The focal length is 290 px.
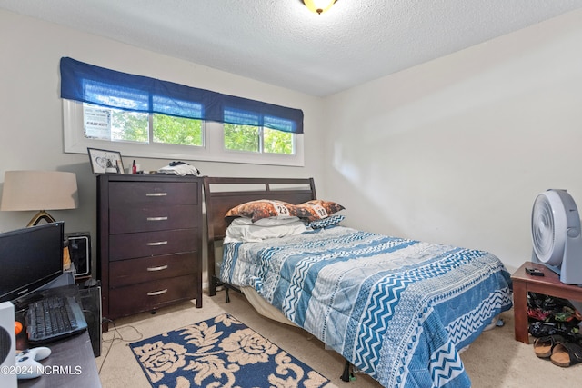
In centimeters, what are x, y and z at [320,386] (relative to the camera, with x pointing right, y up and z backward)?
(16, -106, -159)

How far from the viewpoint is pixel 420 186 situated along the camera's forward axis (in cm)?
313

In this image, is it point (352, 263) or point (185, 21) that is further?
point (185, 21)

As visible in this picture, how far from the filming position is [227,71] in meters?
3.26

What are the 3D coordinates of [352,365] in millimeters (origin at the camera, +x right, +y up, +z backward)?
(359, -1004, -1680)

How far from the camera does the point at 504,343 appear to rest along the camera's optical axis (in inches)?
79.7

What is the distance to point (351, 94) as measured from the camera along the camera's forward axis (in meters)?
3.83

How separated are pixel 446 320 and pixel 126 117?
296cm

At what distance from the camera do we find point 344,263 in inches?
75.8

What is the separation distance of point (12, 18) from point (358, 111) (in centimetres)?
338

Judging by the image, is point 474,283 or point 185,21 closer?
point 474,283

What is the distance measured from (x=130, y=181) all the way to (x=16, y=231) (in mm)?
1052

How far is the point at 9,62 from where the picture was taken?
2.15 meters

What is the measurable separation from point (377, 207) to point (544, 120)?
5.68 ft

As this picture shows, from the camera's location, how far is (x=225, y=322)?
7.73 ft

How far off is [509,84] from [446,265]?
179 cm

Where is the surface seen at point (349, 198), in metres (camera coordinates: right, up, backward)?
(0.79, -0.06, -3.88)

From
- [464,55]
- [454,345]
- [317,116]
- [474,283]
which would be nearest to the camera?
[454,345]

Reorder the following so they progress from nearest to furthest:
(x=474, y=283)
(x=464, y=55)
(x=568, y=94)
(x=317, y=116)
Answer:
1. (x=474, y=283)
2. (x=568, y=94)
3. (x=464, y=55)
4. (x=317, y=116)

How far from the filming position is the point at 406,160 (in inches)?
128

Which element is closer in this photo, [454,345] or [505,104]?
[454,345]

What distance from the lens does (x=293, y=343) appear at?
2.04 m

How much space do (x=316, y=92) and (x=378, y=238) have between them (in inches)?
88.6
